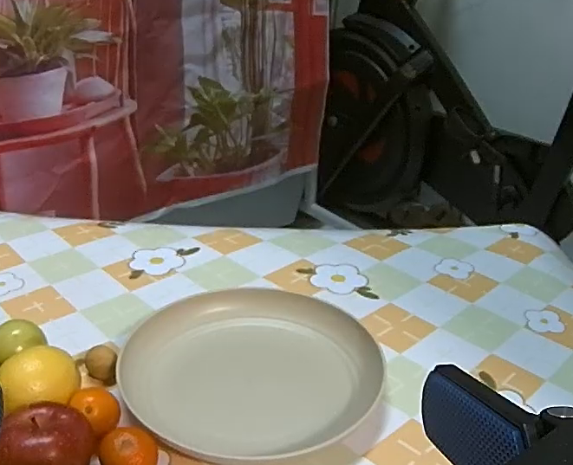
Is point (118, 146) more than 300 centimeters from where the picture was taken? Reply YES or NO. Answer: NO
Give the depth of point (73, 253) relative to the camera. Measure in cm. Answer: 64.6
How far into the scene is point (87, 154), counting from the camera in cm? Answer: 118.9
Camera-to-point (24, 91) range in cm? Answer: 105.5
Could you check which is nearer to the camera, point (367, 443) or point (364, 35)? Answer: point (367, 443)
Can you tell if point (472, 82) is more than 120 centimeters away from the camera? Reply YES or NO. Answer: YES
Please determine how far apart point (364, 35) and point (472, 82) are. Measure in cm. Answer: 34.6
What distance is there between point (87, 154) and point (24, 91) in cm? Answer: 18.5
